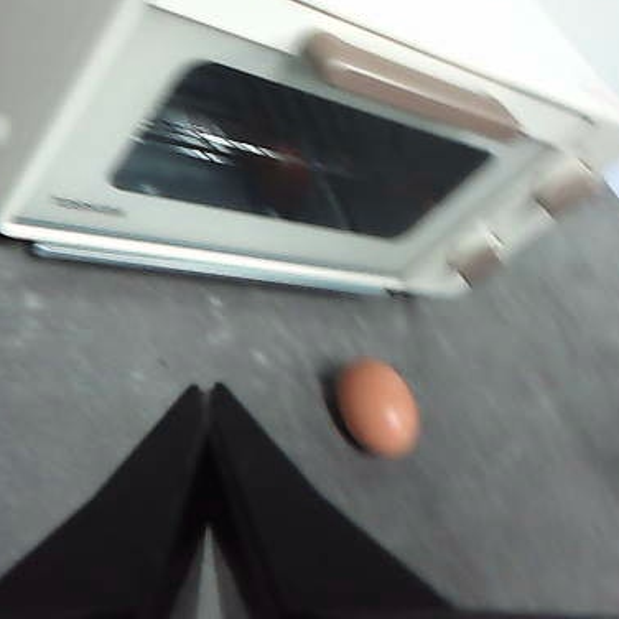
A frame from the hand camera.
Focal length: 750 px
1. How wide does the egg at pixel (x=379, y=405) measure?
5 cm
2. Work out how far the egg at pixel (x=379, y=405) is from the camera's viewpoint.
45 cm
